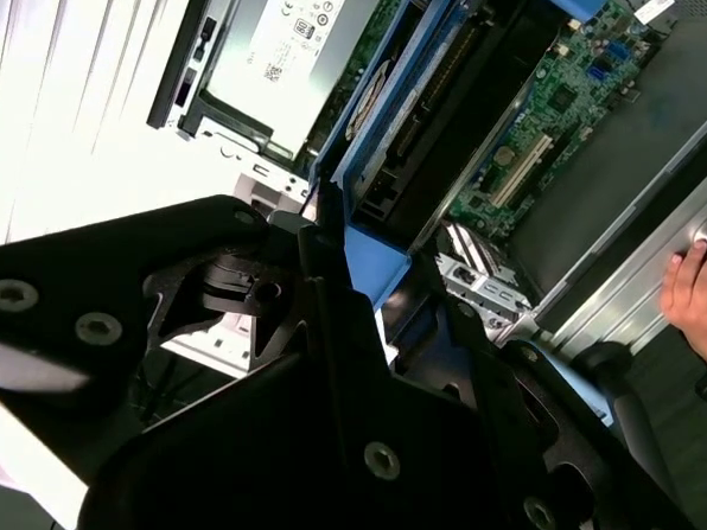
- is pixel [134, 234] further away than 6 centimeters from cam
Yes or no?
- yes
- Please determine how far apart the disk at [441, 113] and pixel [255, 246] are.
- about 6.3 centimeters
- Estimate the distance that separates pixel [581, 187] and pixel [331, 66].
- about 26.4 centimeters
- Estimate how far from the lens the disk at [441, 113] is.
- about 12.8 centimeters
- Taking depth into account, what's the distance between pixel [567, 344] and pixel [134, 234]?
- about 64.1 centimeters
